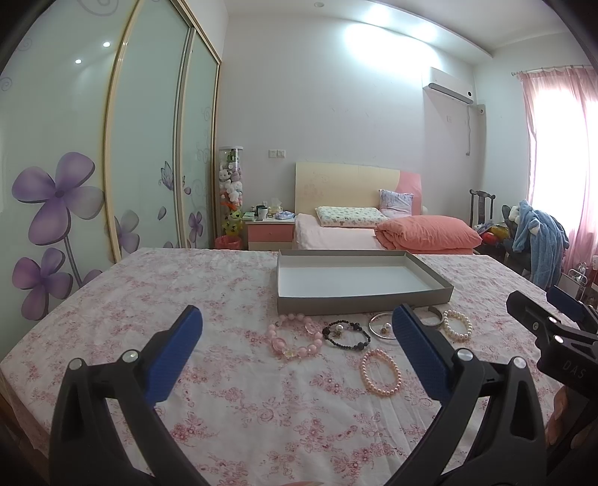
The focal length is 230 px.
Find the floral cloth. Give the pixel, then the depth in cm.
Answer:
[243, 411], 17.7 cm

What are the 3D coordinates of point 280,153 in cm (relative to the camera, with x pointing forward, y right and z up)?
(229.4, -18.7, 95.6)

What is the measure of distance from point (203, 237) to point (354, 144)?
1861mm

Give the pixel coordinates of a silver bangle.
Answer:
[381,325]

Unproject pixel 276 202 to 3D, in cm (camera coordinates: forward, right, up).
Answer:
(226.3, -21.4, 41.8)

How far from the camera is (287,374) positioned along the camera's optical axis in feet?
0.76

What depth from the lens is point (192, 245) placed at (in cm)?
181.3

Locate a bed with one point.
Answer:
[374, 232]

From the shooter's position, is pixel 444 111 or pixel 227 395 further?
pixel 444 111

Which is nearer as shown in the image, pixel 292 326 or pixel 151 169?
pixel 292 326

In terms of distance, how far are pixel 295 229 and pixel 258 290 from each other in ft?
5.60

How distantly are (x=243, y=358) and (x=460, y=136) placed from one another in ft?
11.31

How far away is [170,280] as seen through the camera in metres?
0.42

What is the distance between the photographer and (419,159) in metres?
2.37

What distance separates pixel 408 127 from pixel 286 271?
8.668 feet

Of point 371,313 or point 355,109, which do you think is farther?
point 355,109

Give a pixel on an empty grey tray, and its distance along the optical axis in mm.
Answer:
(359, 305), 342 mm

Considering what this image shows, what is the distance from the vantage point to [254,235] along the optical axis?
7.140 feet

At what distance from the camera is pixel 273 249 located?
7.292ft

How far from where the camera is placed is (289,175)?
7.768ft

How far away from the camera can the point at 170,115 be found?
122.9 cm
